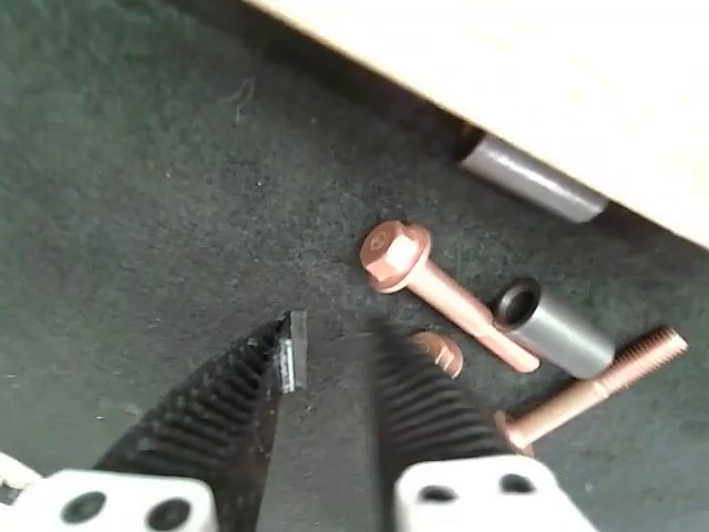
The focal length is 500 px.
**Depth to pixel column 127, row 503, please. (Unit: centimetres) Digits only.**
7.0

**Estimate the true distance between pixel column 288, row 302 and pixel column 258, row 317. (Unit: centimetres) Digits only.**
1.1

**Report the depth value at pixel column 52, row 129. (Unit: centimetres) Digits only.**
12.4

**camera to pixel column 149, row 286 longer than camera to pixel column 472, row 442? (yes/no)**
yes

**What's the z-distance of pixel column 640, row 237 from the camera (centimetres)? Digits only.**
12.5

**How far away does pixel column 258, row 317 sit from the point where this was shot (centimetres)? Digits only.**
14.9

**How far does the camera sit from pixel column 288, row 302 (centimetres)? Digits only.**
14.5

